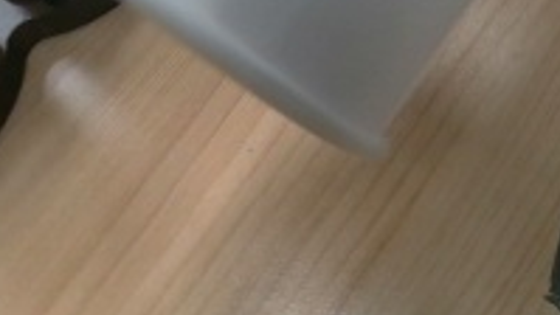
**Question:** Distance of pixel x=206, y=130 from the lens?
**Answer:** 18.7 cm

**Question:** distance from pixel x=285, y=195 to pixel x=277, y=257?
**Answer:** 1.8 cm

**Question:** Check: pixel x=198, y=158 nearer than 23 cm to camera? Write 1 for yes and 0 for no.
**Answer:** 1

